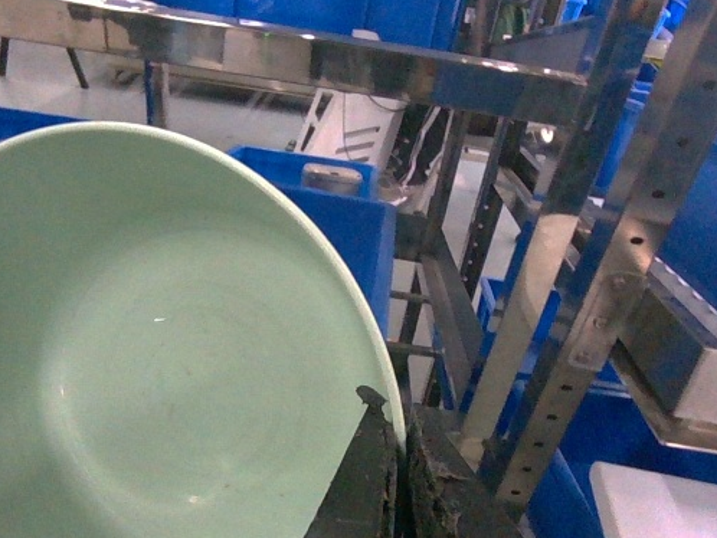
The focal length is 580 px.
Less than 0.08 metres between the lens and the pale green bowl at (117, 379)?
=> No.
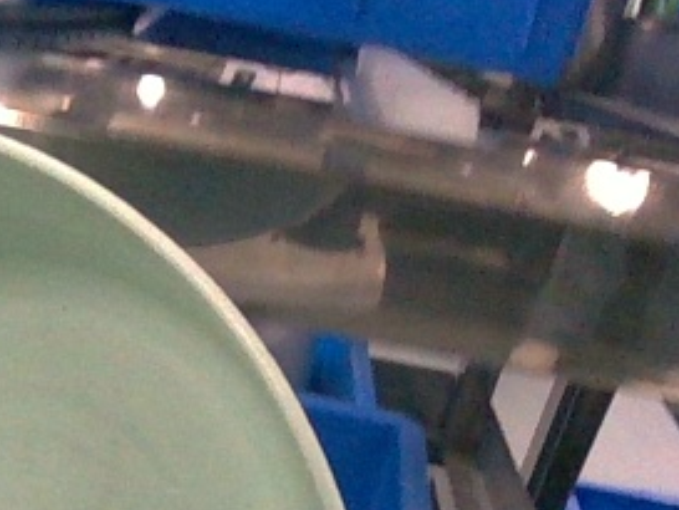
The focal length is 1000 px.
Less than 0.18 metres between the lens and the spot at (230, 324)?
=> Yes.
